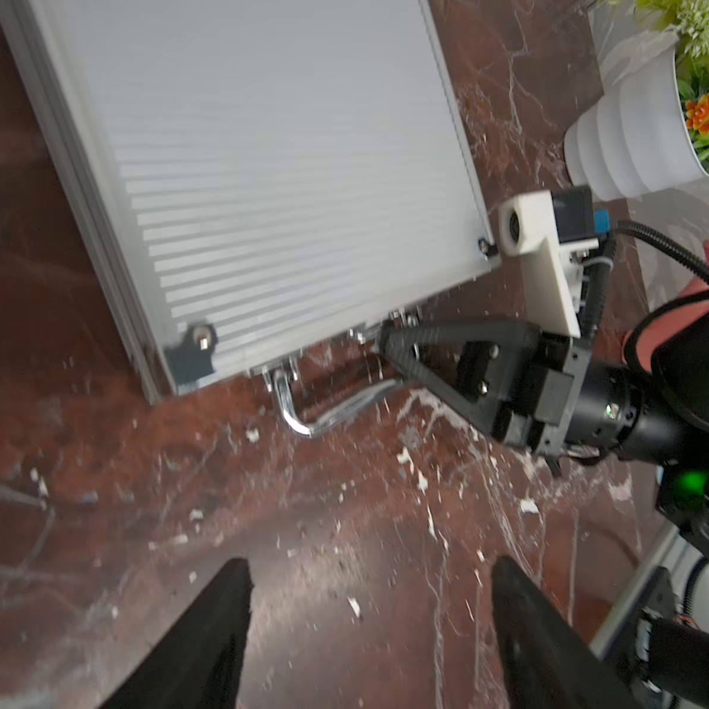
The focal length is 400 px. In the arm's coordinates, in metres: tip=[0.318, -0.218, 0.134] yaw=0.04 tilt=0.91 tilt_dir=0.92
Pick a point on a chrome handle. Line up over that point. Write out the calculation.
Chrome handle: at (372, 394)
Where the gripper would land: (203, 506)
Offset right in the image ≈ 0.097 m
Offset up in the image ≈ 0.053 m
Image right, in the arm's axes = (cos(yaw), sin(yaw)) = (cos(0.04), sin(0.04)) = (0.999, 0.040)
Image up, in the arm's axes = (-sin(yaw), cos(yaw)) = (-0.040, 0.999)
Move = offset right × image right + offset up × image up = 0.097 × (0.999, 0.040) + 0.053 × (-0.040, 0.999) = (0.095, 0.057) m
New position = tip + move = (0.318, -0.218) + (0.095, 0.057) = (0.413, -0.161) m
Distance to move = √(0.095² + 0.057²) = 0.111 m
Lined up before the move (within 0.02 m)? 0.111 ≥ 0.02, so no
